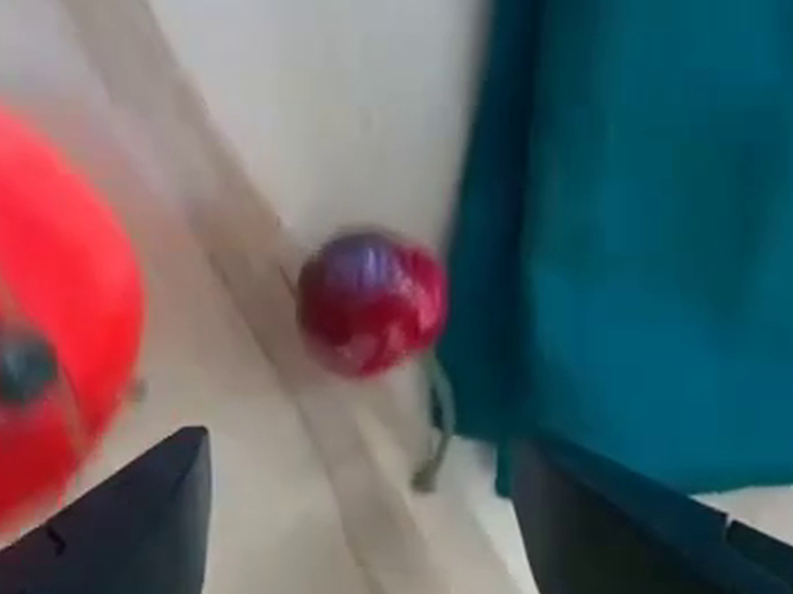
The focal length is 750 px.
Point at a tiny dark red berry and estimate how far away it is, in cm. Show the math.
Location: (370, 299)
Edges: (371, 228), (371, 377)
Size in pixels = 377 − 228 = 149 px
Physical size ≈ 2.3 cm
Distance = focal length × physical size ÷ size in pixels = 750 × 2.3 ÷ 149 = 11.6 cm
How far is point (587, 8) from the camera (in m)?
0.110
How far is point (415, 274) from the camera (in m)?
0.113
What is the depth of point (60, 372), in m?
0.082
